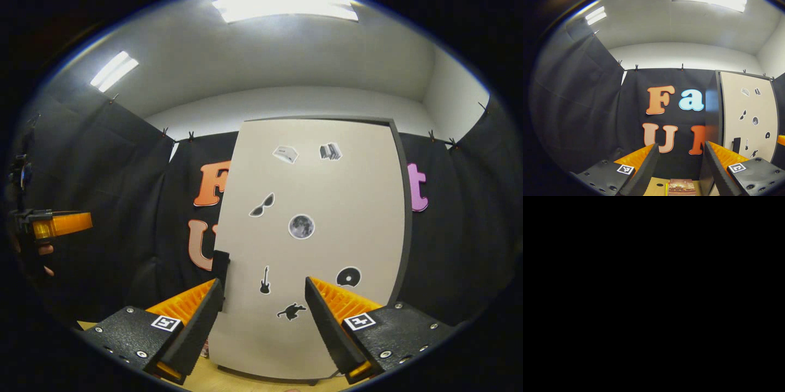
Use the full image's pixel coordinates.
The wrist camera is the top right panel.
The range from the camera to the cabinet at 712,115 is 45.7 cm.
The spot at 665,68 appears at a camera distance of 106.6 cm.
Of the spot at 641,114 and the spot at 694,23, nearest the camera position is the spot at 641,114.
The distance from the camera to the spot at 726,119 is 30.7 cm.
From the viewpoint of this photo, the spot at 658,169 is 68.4 cm away.
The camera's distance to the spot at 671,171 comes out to 63.9 cm.
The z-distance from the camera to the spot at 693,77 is 90.5 cm.
